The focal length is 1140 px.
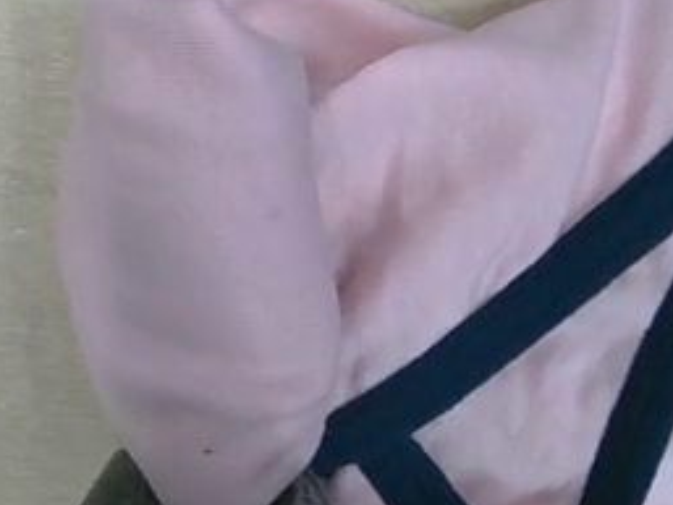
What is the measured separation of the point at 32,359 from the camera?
149 mm

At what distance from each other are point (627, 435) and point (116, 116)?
0.078 metres

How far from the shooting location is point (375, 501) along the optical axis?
15.1 centimetres

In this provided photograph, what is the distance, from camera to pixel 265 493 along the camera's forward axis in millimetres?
126

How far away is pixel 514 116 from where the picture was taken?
0.139 meters

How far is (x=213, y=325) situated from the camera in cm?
12.4

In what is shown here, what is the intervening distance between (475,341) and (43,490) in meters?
0.062

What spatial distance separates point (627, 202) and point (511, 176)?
0.015 m

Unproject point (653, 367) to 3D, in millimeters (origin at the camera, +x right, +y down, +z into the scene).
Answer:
(40, 15, 151)

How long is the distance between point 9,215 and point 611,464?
85mm

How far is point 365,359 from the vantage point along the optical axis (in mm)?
143

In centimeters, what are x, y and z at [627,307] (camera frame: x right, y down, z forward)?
(3.7, 0.7, 15.0)

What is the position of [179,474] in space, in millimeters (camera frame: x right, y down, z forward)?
(-17, 24, 122)

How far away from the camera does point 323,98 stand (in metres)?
0.136

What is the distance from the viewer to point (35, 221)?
0.468 ft

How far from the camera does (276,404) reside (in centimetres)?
12.7

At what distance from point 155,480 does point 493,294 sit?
0.049 m
